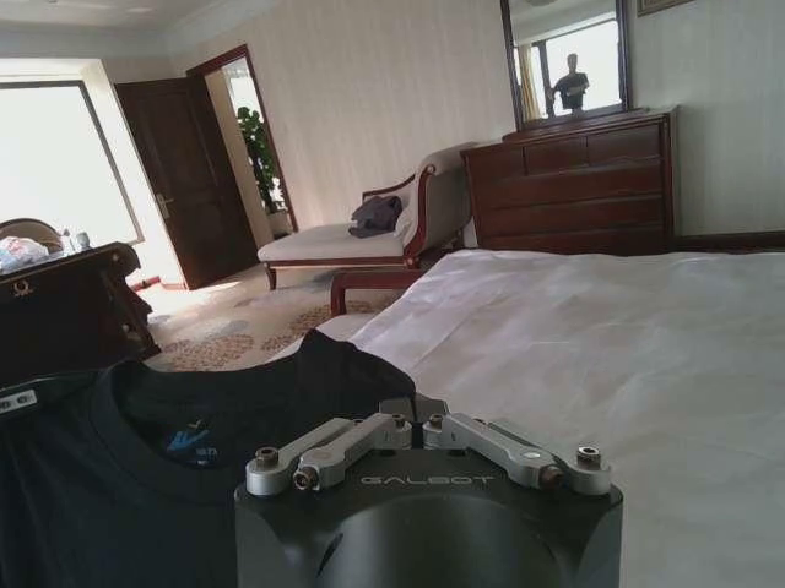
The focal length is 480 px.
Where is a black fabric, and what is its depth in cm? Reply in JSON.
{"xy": [377, 214], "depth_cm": 352.3}
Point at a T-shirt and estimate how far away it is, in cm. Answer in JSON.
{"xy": [573, 80], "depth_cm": 292.7}
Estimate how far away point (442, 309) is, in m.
1.23
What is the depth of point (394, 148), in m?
3.85
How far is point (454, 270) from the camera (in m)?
1.52
